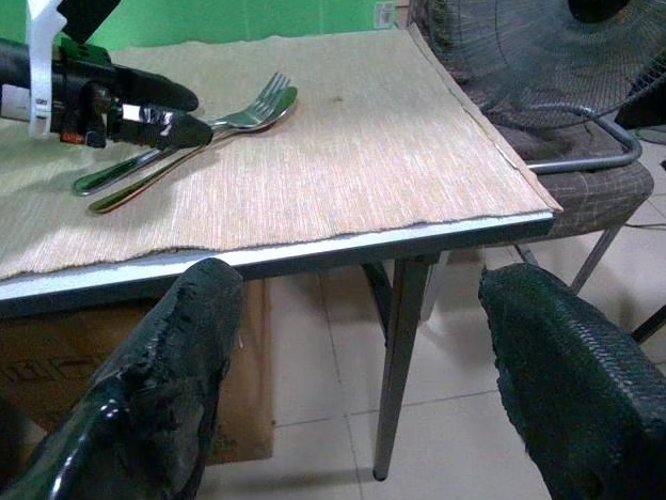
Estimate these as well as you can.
**the depth at the point at (x=588, y=141) (inches)? Answer in a sentence.**
It's roughly 31.0 inches from the lens.

**Let me know the depth of the point at (x=577, y=94). Answer in inches. Tell me briefly.**
Around 28.0 inches.

**please estimate depth for the point at (x=303, y=234)
Answer in inches. Tell me briefly.**
Close to 10.5 inches.

**Tell me how far it is between the point at (x=303, y=234) and the point at (x=577, y=94). Answer in inches. Tell me briefly.**
Around 26.1 inches, point to point.

**How far is the point at (x=588, y=141) to the point at (x=320, y=427) (inches)? Answer in a sentence.**
They're about 29.0 inches apart.

**Compute the depth of the point at (x=370, y=464) in camera coordinates. Answer in inches. Answer in a sentence.**
The camera is 31.9 inches from the point at (x=370, y=464).

